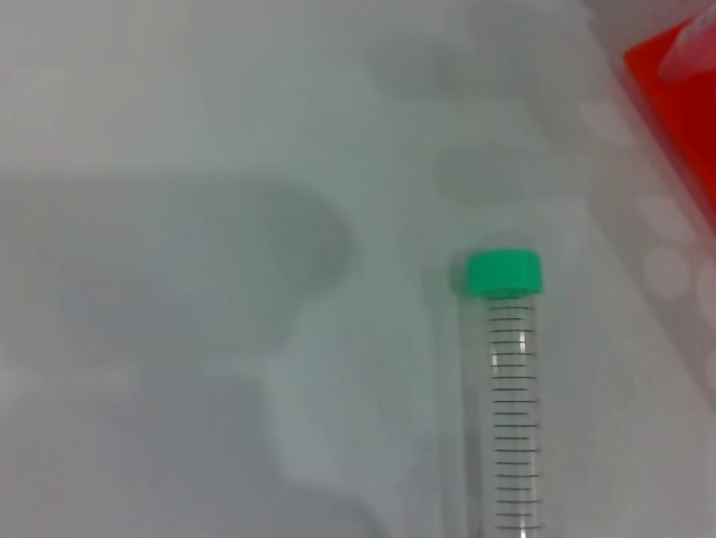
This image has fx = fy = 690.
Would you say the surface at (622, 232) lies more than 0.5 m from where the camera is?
No
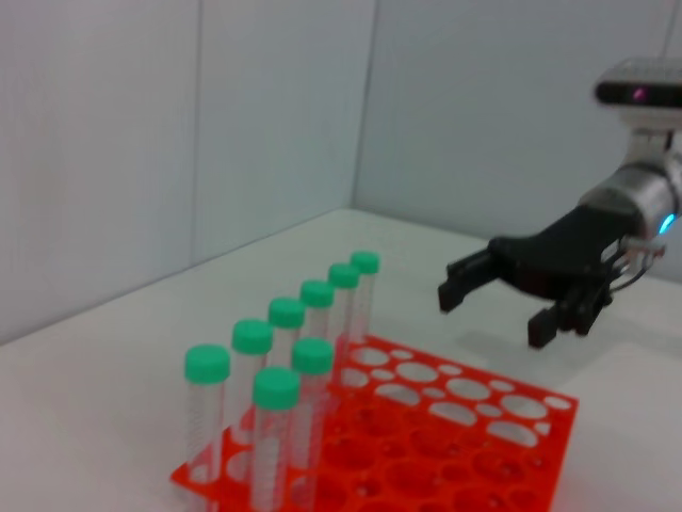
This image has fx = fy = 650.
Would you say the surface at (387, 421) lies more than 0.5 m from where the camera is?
No
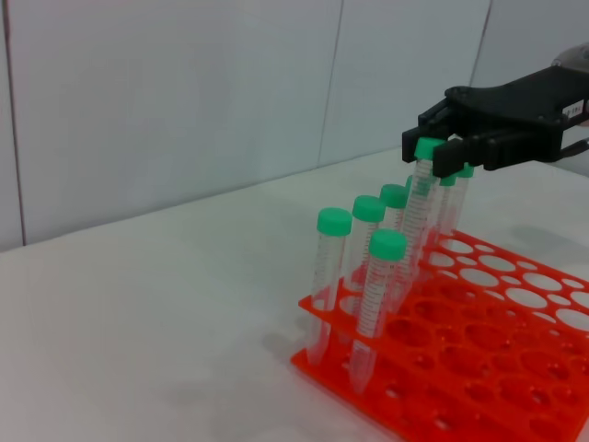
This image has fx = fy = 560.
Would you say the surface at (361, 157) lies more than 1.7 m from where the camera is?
No
